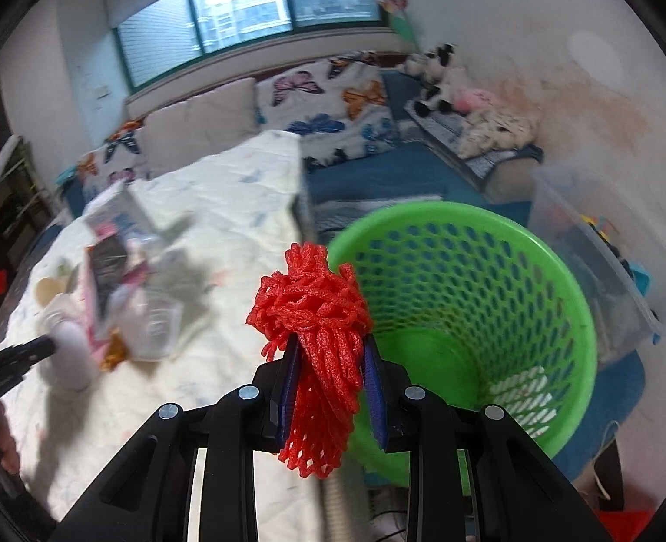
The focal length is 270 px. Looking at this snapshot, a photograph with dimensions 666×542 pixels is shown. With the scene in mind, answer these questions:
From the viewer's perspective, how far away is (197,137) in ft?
3.065

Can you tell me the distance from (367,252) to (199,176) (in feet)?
1.220

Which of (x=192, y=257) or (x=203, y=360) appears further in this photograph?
(x=192, y=257)

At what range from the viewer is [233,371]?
7.04 inches

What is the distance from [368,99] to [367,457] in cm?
117.8

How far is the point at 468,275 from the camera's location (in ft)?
0.998

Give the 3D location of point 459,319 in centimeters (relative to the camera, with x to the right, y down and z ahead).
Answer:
(18.7, 7.1, 35.8)

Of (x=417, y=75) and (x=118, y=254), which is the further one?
(x=417, y=75)

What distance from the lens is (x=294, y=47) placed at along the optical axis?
4.312 ft

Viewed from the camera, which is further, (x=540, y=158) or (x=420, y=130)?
(x=420, y=130)

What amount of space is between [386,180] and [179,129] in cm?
91.2

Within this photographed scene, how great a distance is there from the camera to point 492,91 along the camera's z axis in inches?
29.21

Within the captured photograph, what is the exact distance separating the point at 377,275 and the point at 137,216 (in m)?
0.292

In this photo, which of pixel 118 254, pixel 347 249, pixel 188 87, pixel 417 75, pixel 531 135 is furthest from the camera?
pixel 188 87

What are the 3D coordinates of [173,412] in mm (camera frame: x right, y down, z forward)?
(-47, 42, 61)

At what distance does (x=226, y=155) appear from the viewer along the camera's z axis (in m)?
0.488

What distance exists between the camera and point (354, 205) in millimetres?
823

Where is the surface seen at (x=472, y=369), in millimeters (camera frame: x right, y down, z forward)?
(215, 150, 353)

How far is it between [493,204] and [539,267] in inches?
24.51

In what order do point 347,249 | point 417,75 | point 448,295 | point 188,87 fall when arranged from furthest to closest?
point 188,87 → point 417,75 → point 448,295 → point 347,249

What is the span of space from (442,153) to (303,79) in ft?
2.136

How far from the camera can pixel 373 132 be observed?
1.024 m

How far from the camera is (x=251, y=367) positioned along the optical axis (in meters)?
0.181
